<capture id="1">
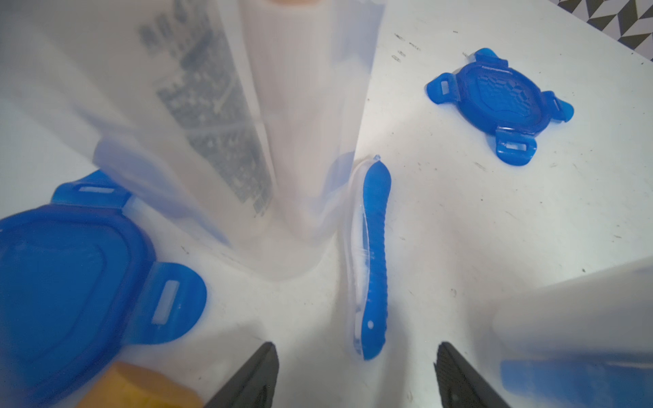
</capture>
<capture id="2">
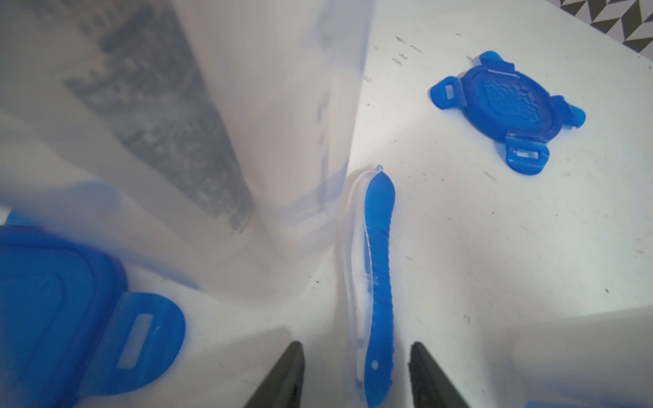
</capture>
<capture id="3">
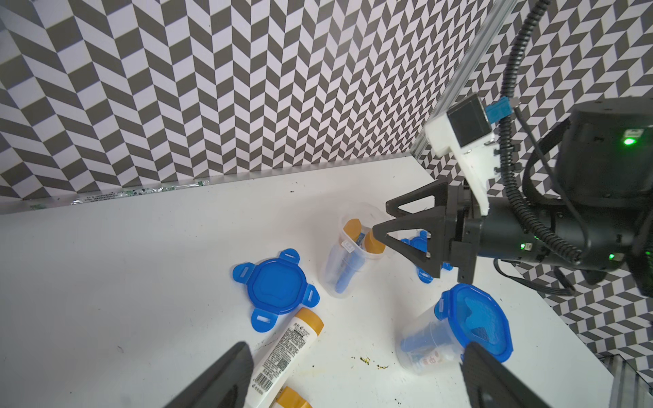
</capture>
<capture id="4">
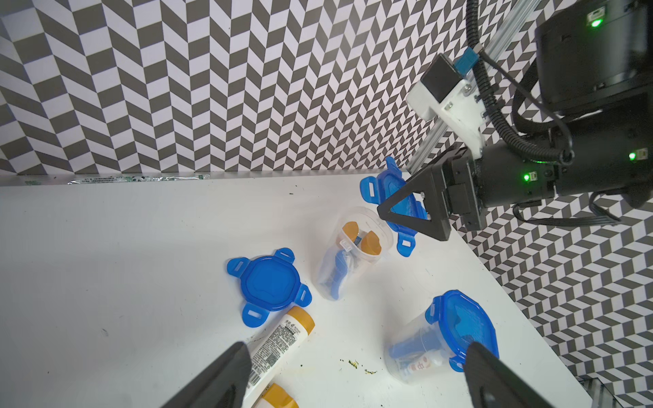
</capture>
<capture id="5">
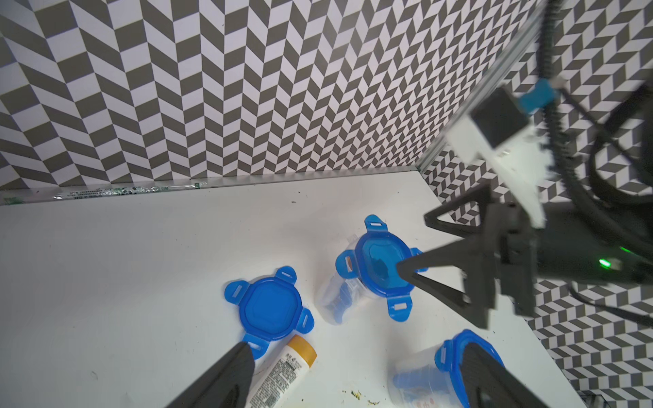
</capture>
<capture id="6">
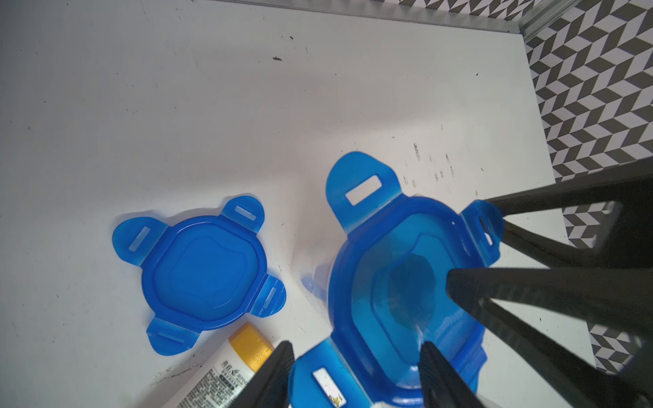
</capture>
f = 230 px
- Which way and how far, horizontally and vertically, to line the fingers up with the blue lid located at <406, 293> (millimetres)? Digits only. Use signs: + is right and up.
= [28, 11]
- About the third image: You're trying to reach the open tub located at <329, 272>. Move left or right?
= left
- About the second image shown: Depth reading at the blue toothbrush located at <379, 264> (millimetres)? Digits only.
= 112
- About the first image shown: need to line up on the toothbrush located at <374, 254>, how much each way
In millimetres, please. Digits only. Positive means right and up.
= [15, 17]
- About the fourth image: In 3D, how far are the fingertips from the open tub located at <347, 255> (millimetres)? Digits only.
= 207
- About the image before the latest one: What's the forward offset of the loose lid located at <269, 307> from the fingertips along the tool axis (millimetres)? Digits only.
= 178
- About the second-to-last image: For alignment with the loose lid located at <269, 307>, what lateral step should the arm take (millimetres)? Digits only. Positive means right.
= -111
